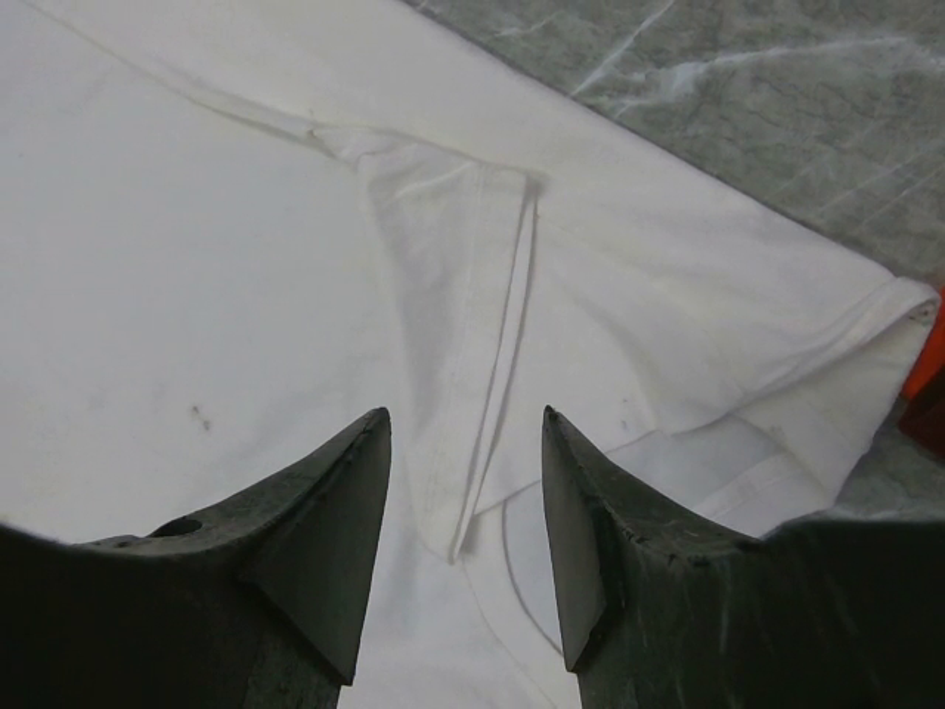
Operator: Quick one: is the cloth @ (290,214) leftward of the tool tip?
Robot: yes
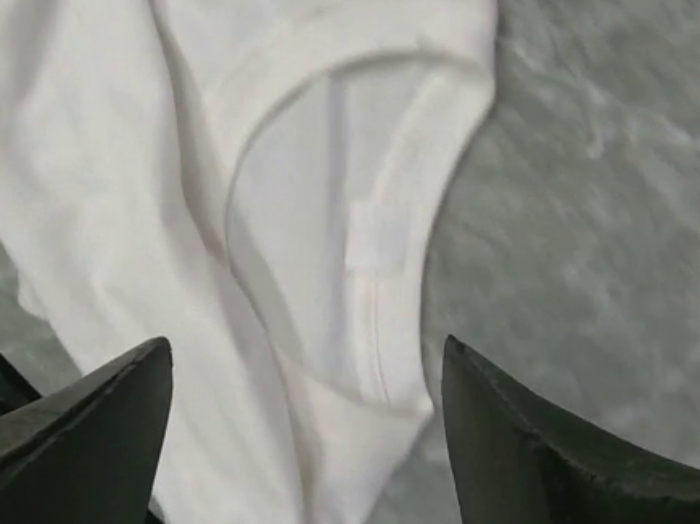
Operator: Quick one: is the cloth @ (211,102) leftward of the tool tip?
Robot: yes
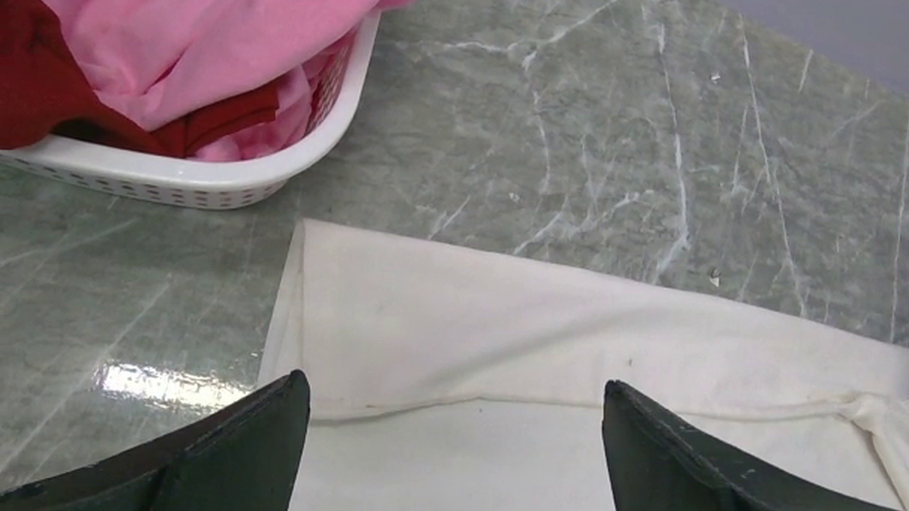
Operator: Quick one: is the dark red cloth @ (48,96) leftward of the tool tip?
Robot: yes
